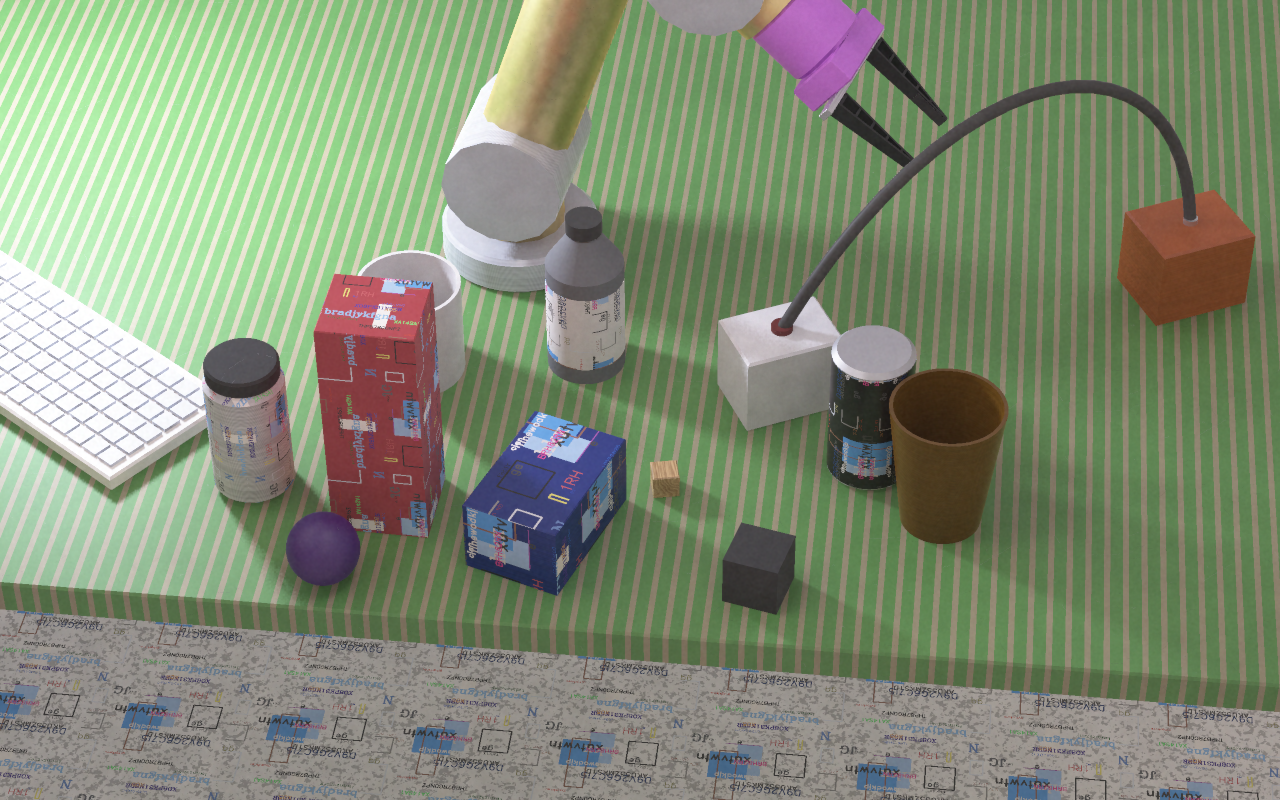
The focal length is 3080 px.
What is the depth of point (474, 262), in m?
2.626
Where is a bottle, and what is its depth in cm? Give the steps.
Pixel: (585, 301)
Opposite edges: (546, 295), (624, 295)
Size in the image = 624 - 546 = 78 px
Physical size ≈ 6.3 cm
Distance = focal length * physical size / size in the image = 3080 * 6.3 / 78 = 248.8 cm
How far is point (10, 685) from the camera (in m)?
3.575
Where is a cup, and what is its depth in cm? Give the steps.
Pixel: (945, 450)
Opposite edges: (916, 537), (958, 369)
Size in the image = sqrt((958 - 916)^2 + (537 - 369)^2) = 173 px
Physical size ≈ 13.4 cm
Distance = focal length * physical size / size in the image = 3080 * 13.4 / 173 = 238.6 cm
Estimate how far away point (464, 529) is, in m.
2.358
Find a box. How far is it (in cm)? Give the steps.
Pixel: (381, 403)
Opposite edges: (321, 409), (440, 402)
Size in the image = sqrt((440 - 321)^2 + (409 - 402)^2) = 119 px
Physical size ≈ 9.6 cm
Distance = focal length * physical size / size in the image = 3080 * 9.6 / 119 = 248.5 cm
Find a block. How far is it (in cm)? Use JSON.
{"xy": [665, 479], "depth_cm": 242.8}
